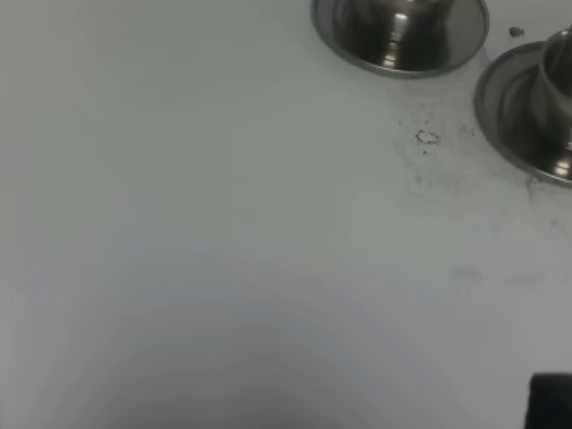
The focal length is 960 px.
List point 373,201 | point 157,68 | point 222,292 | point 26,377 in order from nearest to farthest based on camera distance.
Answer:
point 26,377 < point 222,292 < point 373,201 < point 157,68

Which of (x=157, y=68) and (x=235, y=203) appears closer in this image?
(x=235, y=203)

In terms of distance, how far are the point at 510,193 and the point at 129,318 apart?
0.618ft

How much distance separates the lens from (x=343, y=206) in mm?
443

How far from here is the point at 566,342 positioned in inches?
16.26

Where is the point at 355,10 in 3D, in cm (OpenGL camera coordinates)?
(3.7, 10.7, -50.3)

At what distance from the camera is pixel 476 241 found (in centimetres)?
43.9

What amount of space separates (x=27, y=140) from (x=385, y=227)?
17.1 centimetres

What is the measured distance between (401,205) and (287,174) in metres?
0.055

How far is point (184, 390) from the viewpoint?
381mm

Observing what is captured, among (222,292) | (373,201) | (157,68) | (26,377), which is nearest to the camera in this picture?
(26,377)

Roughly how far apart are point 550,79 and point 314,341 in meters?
0.167

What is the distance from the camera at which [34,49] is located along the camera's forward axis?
0.480 metres

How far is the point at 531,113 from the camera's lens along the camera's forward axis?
0.470 m

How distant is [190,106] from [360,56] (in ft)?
0.305

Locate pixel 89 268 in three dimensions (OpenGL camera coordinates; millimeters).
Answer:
(-84, -23, -408)

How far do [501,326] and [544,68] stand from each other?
0.126 metres

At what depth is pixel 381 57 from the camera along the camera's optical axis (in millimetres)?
492

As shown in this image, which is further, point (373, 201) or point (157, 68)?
point (157, 68)

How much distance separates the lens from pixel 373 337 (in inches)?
15.91

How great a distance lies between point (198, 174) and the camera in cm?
44.4

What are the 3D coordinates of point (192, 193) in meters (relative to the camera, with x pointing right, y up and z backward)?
(-0.043, 0.009, -0.438)
